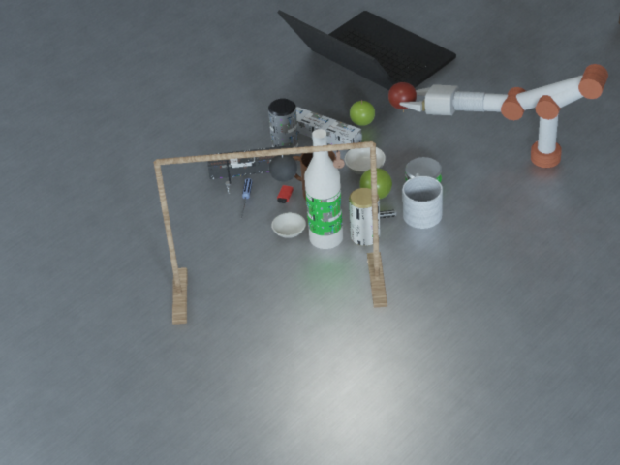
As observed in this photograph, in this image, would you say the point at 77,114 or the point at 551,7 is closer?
the point at 77,114

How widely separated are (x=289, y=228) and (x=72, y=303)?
51.4 cm

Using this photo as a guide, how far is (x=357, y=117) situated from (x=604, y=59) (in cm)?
67.9

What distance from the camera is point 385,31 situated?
3615 millimetres

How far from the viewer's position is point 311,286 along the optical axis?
2964 millimetres

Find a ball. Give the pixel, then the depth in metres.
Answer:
[283, 168], 2.699 metres

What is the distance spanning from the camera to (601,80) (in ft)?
9.822

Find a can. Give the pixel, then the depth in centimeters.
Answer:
(423, 169), 317.0 centimeters

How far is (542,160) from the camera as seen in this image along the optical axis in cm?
318.4

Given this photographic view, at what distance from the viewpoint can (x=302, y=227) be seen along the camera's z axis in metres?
3.080

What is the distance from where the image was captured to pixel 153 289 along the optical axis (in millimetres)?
2984

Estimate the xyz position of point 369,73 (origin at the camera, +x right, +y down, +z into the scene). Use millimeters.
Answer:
(149, -398, 3409)

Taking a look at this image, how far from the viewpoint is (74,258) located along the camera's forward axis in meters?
3.069

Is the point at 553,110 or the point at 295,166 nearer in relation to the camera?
the point at 295,166

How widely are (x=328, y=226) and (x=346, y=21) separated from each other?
879mm

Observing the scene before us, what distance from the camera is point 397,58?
3523 millimetres

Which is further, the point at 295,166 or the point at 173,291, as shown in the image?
the point at 173,291

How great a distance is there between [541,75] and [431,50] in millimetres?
291

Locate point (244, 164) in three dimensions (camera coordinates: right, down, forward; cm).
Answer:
(-15.4, -16.1, 321.8)
